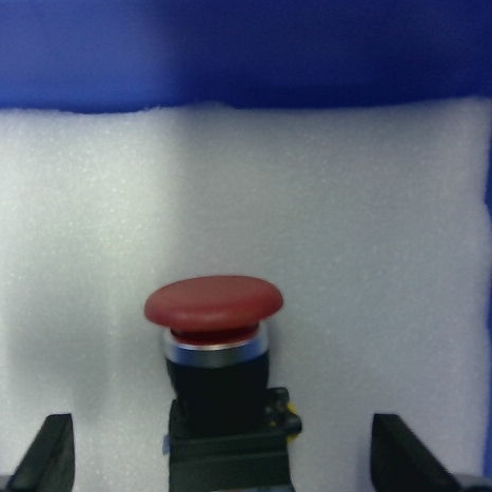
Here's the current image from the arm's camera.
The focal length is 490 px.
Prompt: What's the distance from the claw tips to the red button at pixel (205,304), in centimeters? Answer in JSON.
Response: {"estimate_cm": 5.6}

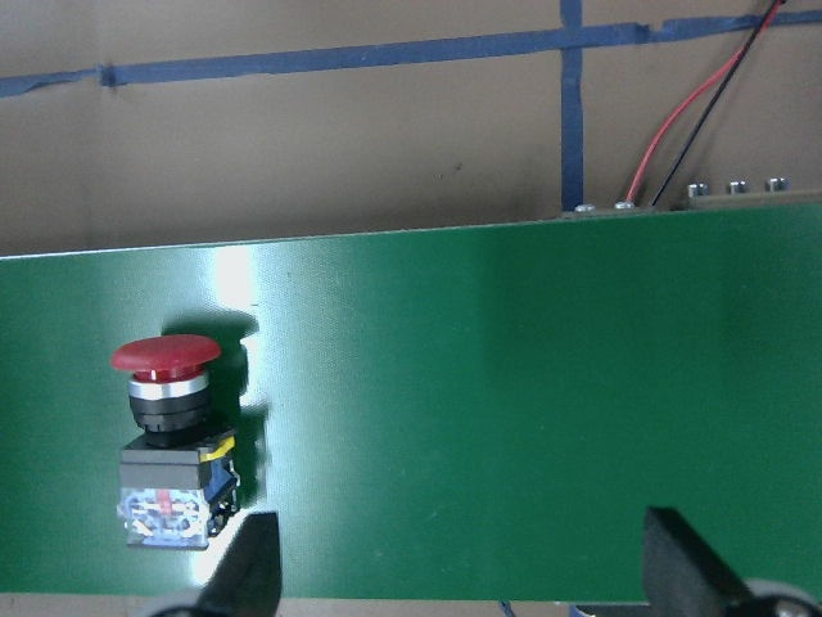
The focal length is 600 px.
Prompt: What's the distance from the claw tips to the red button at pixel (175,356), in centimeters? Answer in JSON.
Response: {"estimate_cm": 12.8}

